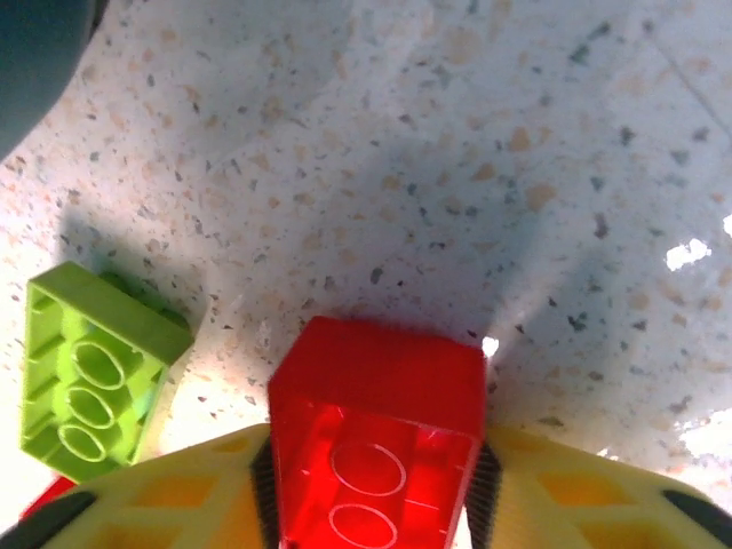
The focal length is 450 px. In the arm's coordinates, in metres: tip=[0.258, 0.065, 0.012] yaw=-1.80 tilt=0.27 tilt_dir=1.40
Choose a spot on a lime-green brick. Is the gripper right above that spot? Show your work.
Lime-green brick: pixel (93, 366)
Going straight down, the gripper lands at: (374, 445)
Gap right in the picture ≈ -0.061 m
Gap up in the picture ≈ 0.014 m
Picture right, in the arm's axes = (cos(yaw), sin(yaw)) = (cos(-1.80), sin(-1.80)) = (-0.227, -0.974)
Picture up, in the arm's axes = (-sin(yaw), cos(yaw)) = (0.974, -0.227)
Move = gap right × picture right + gap up × picture up = -0.061 × (-0.227, -0.974) + 0.014 × (0.974, -0.227) = (0.027, 0.056) m
Goal = tip + move = (0.258, 0.065) + (0.027, 0.056) = (0.285, 0.121) m
Length of the move = √(0.027² + 0.056²) = 0.062 m
Lined up (within 0.02 m)? 0.062 ≥ 0.02, so no
